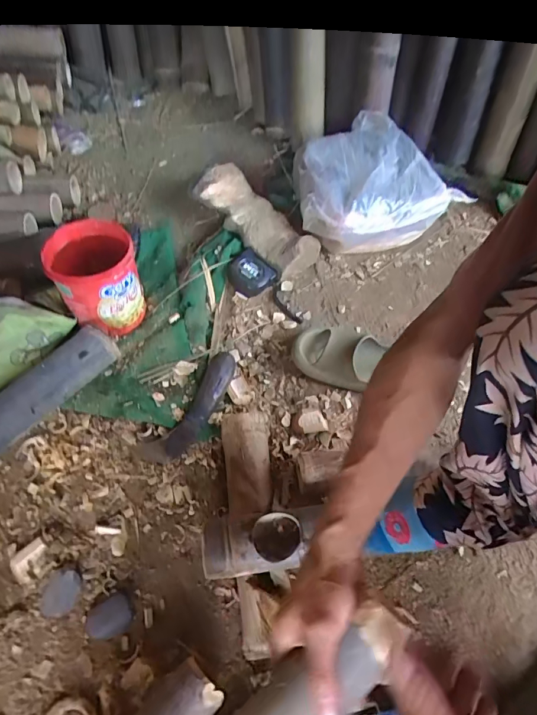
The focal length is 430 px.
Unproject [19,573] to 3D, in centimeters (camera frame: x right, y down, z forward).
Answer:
(-33.6, 29.1, 57.7)

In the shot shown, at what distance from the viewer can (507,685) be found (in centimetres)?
53.0

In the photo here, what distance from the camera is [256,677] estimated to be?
1.761ft

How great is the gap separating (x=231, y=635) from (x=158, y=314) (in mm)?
533

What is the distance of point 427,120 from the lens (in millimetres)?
1083

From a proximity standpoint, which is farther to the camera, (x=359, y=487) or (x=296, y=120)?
(x=296, y=120)

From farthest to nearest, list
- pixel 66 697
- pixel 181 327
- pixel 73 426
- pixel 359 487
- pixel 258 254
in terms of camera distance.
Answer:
pixel 258 254 → pixel 181 327 → pixel 73 426 → pixel 66 697 → pixel 359 487

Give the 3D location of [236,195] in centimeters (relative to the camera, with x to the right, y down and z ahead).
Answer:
(-7.0, -35.1, 92.9)

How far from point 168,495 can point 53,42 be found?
1.008 metres

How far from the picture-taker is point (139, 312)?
0.784 meters

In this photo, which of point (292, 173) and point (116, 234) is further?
point (292, 173)

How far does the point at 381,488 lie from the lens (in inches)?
14.98

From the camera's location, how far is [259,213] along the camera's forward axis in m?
0.900

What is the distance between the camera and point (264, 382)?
30.04 inches

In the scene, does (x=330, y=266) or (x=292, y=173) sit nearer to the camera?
(x=330, y=266)

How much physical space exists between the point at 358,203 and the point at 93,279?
52.2 cm

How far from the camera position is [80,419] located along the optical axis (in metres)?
0.700

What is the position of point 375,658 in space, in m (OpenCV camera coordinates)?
(0.080, 0.227, 0.322)

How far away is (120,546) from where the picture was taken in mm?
607

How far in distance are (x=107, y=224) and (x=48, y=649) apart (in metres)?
0.627

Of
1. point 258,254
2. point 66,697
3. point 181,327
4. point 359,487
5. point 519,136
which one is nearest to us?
point 359,487

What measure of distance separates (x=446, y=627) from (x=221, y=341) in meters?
0.553

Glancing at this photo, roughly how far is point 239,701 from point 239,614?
0.092 m
